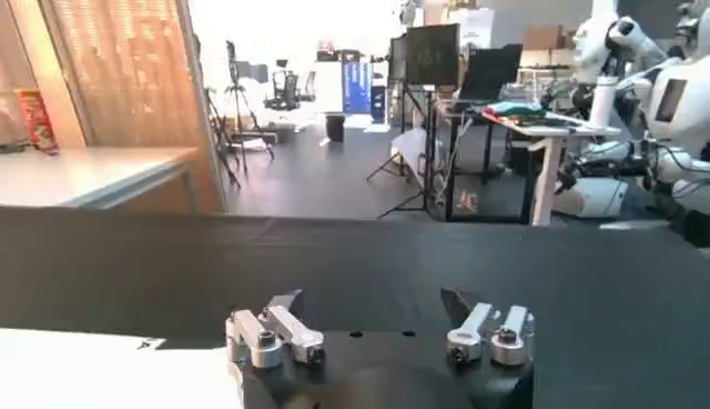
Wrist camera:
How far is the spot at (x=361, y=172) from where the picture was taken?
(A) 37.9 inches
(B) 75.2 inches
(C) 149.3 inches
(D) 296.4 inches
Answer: C
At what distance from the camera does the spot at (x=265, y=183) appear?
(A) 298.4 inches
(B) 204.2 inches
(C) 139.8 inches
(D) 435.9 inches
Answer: C
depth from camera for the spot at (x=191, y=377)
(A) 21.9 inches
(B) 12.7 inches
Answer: B
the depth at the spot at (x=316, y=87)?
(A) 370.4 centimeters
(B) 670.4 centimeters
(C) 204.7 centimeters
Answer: B
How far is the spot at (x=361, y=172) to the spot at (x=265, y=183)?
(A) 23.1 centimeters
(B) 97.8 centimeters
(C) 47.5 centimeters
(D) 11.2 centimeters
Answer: B
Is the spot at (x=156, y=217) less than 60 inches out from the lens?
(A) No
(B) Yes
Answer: B
